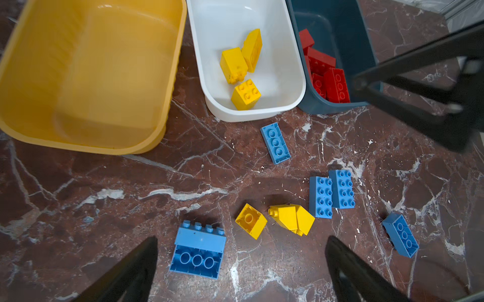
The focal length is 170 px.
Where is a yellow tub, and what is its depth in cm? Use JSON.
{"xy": [89, 61], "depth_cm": 25.0}
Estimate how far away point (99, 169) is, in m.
0.23
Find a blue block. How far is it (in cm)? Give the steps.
Position in the image: (279, 154)
Edges: (268, 125), (282, 161)
Apparent size = √((282 − 268)² + (161 − 125)²) = 39 px
Physical size ≈ 6.5 cm
Distance = focal length × physical size / apparent size = 170 × 6.5 / 39 = 28.3 cm
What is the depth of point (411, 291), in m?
0.32
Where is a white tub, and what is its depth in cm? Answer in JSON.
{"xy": [222, 20], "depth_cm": 32.2}
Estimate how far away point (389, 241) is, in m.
0.33
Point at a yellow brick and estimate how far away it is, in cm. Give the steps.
Position in the image: (232, 61)
Edges: (222, 70), (245, 61)
Apparent size = √((245 − 222)² + (70 − 61)²) = 25 px
Physical size ≈ 4.1 cm
Distance = focal length × physical size / apparent size = 170 × 4.1 / 25 = 27.9 cm
